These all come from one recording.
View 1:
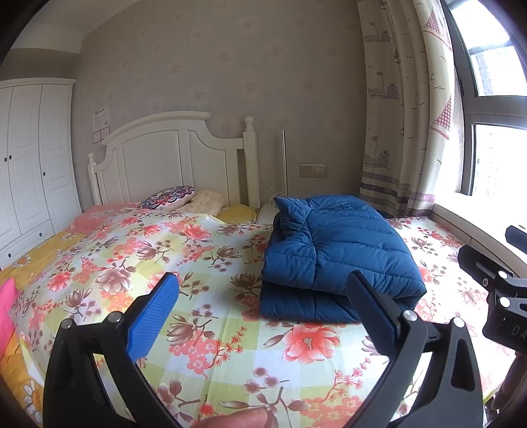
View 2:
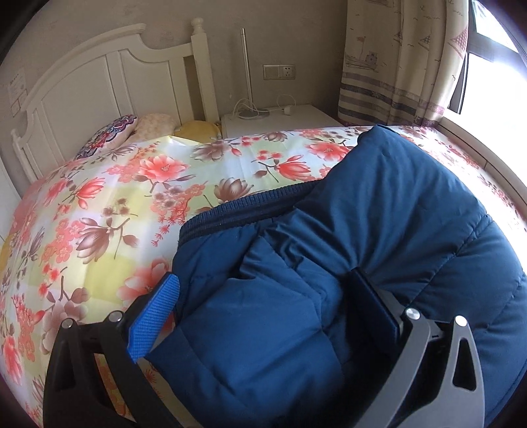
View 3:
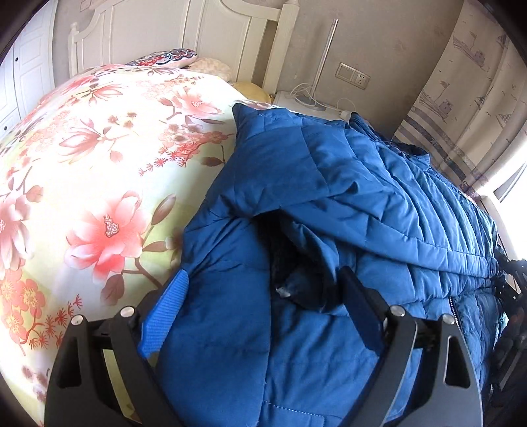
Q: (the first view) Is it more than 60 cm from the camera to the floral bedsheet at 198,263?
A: No.
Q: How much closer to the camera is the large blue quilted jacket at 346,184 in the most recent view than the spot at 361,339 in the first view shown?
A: 9.5 cm.
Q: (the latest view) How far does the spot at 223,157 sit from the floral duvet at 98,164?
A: Around 12.0 cm.
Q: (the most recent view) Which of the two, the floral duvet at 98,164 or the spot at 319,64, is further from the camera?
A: The spot at 319,64.
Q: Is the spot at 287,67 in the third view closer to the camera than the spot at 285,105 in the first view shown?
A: Yes.
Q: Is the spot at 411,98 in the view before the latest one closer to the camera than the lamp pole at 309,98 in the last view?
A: Yes.
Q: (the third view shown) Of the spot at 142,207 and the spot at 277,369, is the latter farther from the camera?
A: No.
